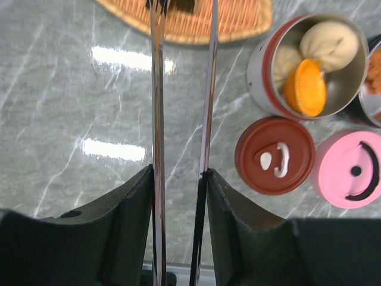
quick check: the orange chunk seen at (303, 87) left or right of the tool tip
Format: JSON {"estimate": "right"}
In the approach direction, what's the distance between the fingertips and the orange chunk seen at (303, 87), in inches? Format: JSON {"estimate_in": 5.3}
